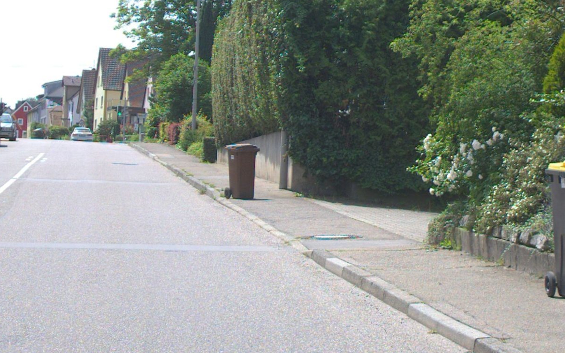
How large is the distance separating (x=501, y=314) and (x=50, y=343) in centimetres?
342

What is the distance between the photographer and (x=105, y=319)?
12093mm

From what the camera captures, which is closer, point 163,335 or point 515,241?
point 163,335

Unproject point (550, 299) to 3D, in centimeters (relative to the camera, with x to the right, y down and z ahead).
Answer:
(213, 97, 1288)

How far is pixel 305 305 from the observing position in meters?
13.2

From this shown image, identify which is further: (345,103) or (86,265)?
(345,103)

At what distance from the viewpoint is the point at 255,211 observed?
24989 mm

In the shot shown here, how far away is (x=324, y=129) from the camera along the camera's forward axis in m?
29.6

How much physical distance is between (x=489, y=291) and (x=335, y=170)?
52.8 ft

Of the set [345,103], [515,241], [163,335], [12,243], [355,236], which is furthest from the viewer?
[345,103]

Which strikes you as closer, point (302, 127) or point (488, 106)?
point (488, 106)

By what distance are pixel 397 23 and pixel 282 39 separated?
223 cm

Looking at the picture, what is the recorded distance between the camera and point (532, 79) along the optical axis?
17.3m

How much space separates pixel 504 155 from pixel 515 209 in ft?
5.12

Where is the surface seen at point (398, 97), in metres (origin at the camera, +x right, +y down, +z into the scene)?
(2.13, -1.44, 29.66)

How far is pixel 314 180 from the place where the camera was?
30184mm

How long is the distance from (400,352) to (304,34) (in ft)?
62.3

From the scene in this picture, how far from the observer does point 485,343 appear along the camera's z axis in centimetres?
1053

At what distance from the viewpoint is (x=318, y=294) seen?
46.8 feet

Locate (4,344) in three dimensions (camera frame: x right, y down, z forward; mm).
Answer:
(-1846, 1111, 10650)

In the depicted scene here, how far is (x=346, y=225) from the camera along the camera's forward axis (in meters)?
22.2

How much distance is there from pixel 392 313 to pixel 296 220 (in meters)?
10.4

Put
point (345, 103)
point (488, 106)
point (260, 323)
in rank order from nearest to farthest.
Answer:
point (260, 323) → point (488, 106) → point (345, 103)
